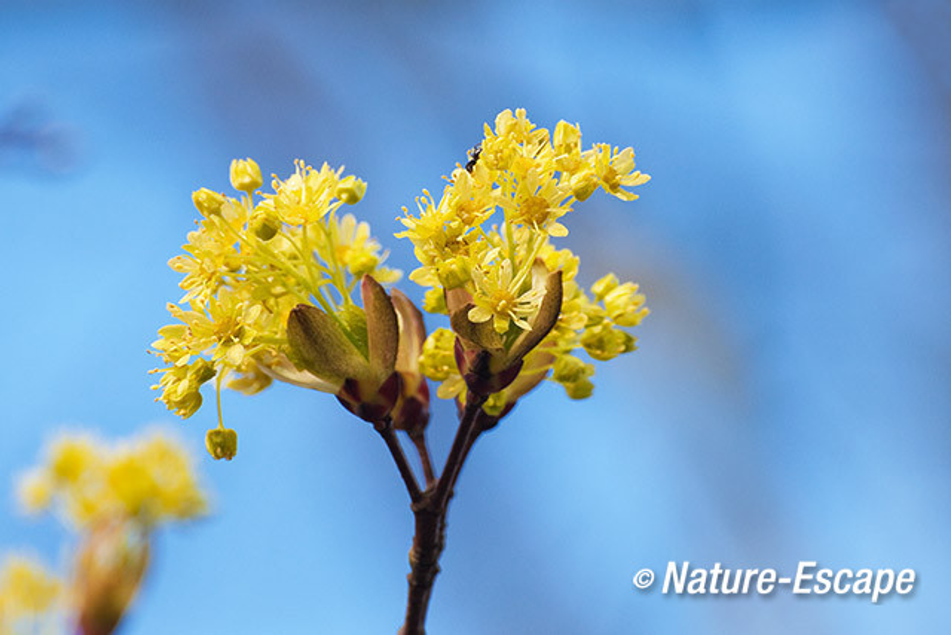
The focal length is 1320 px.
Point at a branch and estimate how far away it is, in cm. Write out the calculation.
Location: (458, 449)
Opposite edges: (439, 509), (477, 396)
Size in the image = sqrt((477 - 439)^2 + (509 - 396)^2) = 119 px
Actual size: about 1.8 cm
Distance from the camera = focal length * actual size / size in the image = 1320 * 1.8 / 119 = 20.0 cm
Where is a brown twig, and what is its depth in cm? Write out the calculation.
Location: (398, 458)
Opposite edges: (382, 421), (418, 500)
Size in the image = sqrt((418 - 382)^2 + (500 - 421)^2) = 87 px
Actual size: about 1.3 cm
Distance from the camera = focal length * actual size / size in the image = 1320 * 1.3 / 87 = 19.7 cm
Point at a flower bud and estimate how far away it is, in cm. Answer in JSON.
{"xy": [607, 342], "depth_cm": 20.8}
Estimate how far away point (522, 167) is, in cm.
19.7
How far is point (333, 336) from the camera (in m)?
0.196
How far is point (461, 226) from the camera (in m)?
0.195
